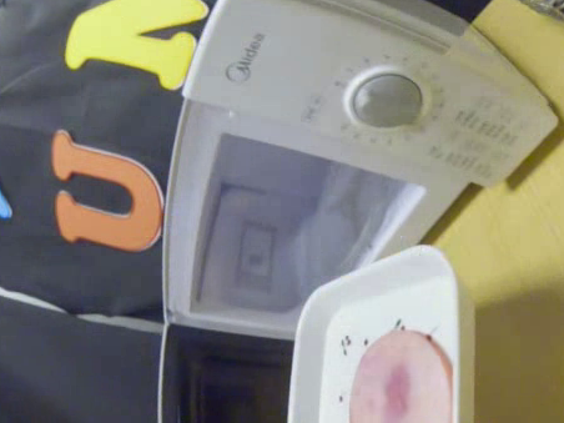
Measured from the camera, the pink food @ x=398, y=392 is 16 cm away.
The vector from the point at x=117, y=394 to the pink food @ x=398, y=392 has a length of 98 cm.
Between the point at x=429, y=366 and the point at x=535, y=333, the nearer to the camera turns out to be the point at x=429, y=366.
